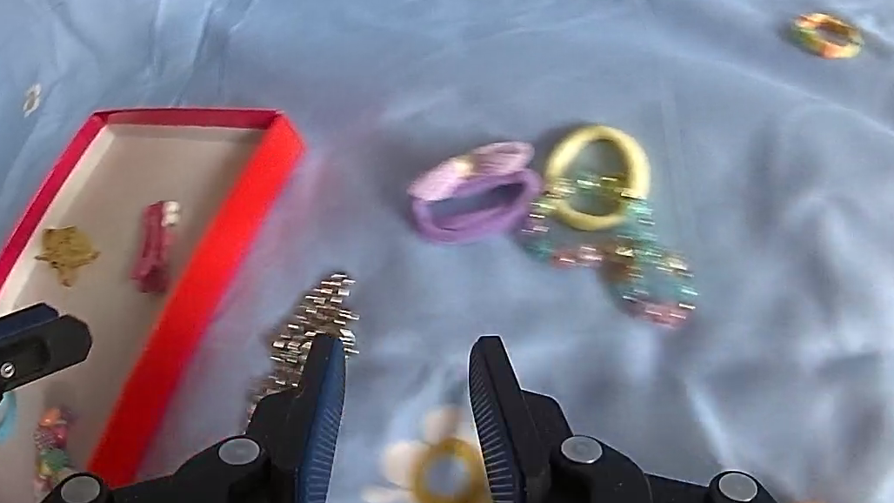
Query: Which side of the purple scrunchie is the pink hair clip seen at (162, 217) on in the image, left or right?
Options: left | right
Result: left
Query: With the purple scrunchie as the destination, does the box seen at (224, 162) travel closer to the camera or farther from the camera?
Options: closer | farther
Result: closer
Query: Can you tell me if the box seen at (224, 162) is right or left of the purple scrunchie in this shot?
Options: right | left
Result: left
